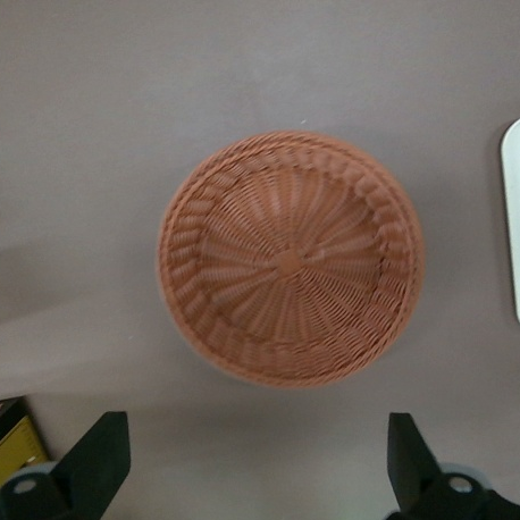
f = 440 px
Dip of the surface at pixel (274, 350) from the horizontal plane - 46°
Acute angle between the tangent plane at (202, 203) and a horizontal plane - 56°
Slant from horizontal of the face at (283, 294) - 2°
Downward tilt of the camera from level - 75°
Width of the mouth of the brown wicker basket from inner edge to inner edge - 27.2 cm
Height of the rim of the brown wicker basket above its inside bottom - 4.5 cm
